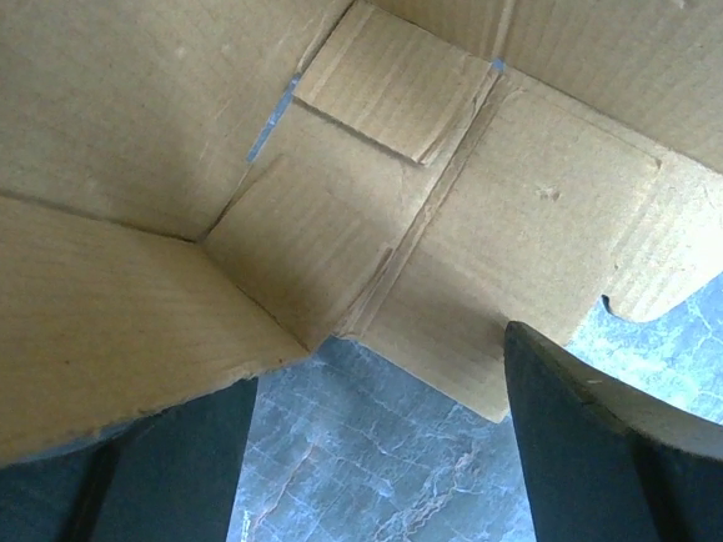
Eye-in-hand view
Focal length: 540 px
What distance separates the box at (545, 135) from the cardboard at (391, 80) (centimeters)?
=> 4.7 cm
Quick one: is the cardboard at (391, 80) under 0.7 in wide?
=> no
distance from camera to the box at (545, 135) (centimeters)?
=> 15.4 cm
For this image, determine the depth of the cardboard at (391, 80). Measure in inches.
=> 6.2 in
